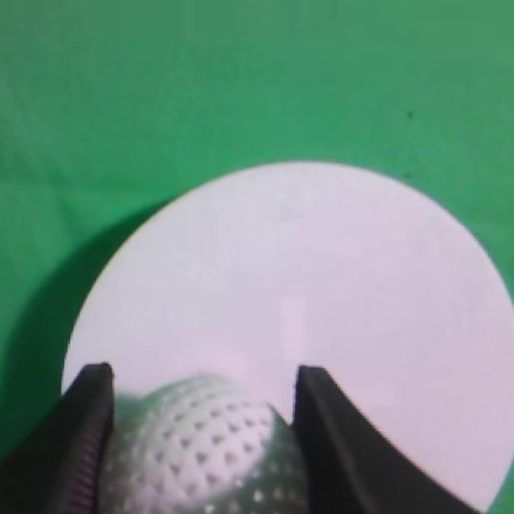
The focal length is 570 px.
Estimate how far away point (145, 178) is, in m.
0.16
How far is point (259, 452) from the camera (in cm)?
9.5
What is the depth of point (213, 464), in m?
0.09
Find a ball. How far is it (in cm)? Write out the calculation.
Pixel: (204, 479)
Endpoints: (102, 468), (303, 468)
Apparent size = 303 − 102 = 201 px
Physical size ≈ 3.5 cm
Distance = focal length × physical size ÷ apparent size = 570 × 3.5 ÷ 201 = 9.9 cm
